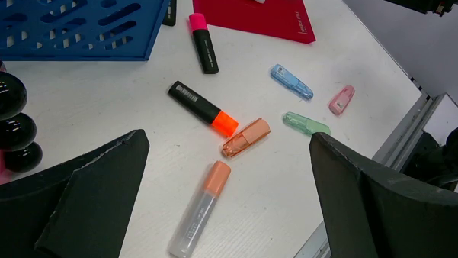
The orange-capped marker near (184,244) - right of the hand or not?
Nope.
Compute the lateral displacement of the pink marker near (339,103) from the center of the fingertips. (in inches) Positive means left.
-7.3
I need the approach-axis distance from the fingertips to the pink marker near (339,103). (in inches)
10.3
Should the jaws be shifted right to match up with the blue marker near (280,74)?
Yep.
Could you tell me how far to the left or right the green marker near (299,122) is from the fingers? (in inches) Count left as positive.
-4.0
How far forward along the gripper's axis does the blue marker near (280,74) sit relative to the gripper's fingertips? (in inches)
11.0
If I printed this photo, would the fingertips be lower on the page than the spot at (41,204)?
Nope.
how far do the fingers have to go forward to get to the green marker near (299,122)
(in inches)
7.8
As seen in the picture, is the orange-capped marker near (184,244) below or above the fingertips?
Below.
